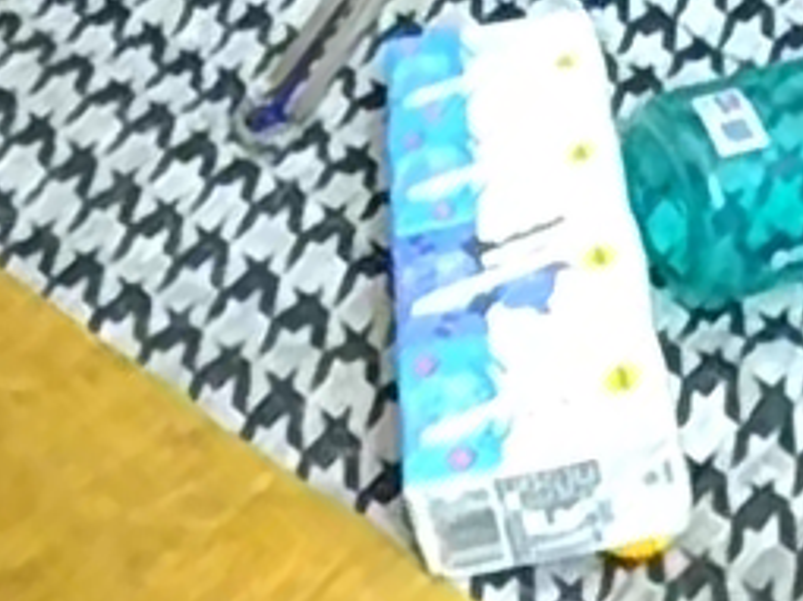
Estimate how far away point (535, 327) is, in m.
0.54
